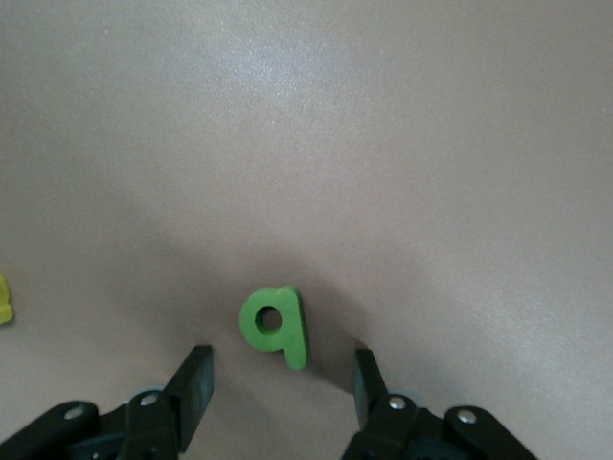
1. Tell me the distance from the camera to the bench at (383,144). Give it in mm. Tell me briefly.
Around 146 millimeters.
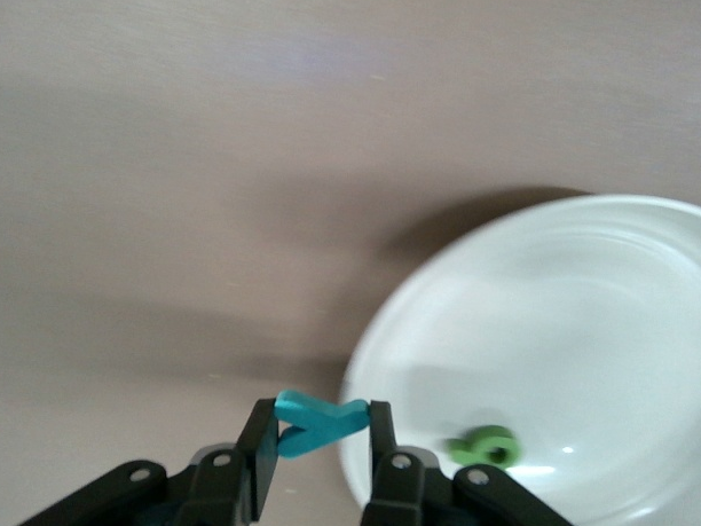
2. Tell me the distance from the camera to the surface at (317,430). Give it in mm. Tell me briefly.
Around 146 millimeters.
